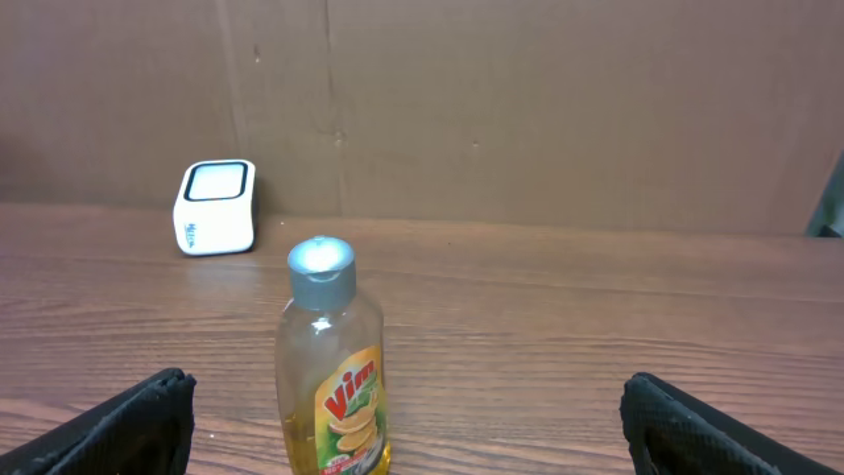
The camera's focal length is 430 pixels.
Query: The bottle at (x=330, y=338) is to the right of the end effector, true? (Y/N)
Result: N.
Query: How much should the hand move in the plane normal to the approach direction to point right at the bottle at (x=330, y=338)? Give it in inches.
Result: 1.7in left / 2.3in down.
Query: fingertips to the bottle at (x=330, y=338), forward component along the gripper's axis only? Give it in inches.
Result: 3.7in.
